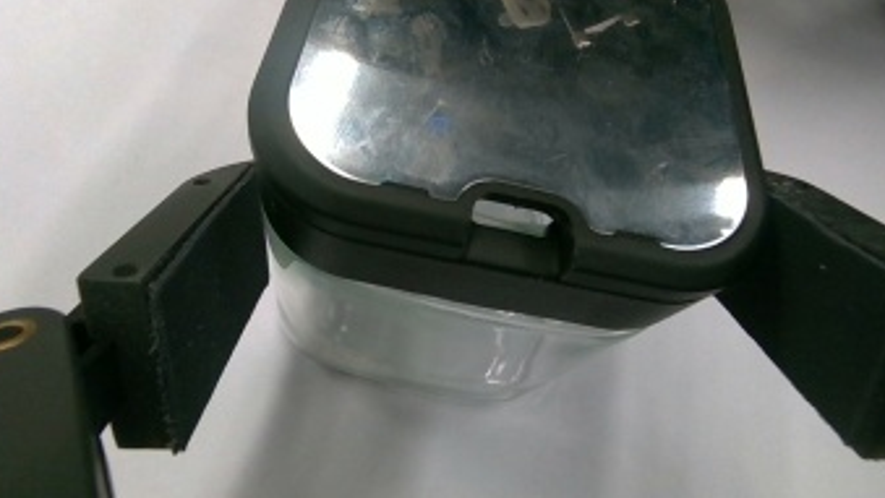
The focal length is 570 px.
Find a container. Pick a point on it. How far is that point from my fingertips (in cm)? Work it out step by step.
Where the fingertips would meet: pixel (481, 195), depth ≈ 11.2 cm
Container: pixel (502, 126), depth ≈ 8.1 cm
Ahead = object depth − fingertip depth = 8.1 − 11.2 = -3.1 cm
Right of the fingertips ≈ 0.0 cm
Down from the fingertips ≈ -1.0 cm
Total distance = √(ahead² + right² + down²) = √((-3.1)² + 0.0² + (-1.0)²) = 3.3 cm
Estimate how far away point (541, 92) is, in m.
0.085
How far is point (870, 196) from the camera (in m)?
0.204
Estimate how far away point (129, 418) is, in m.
0.067
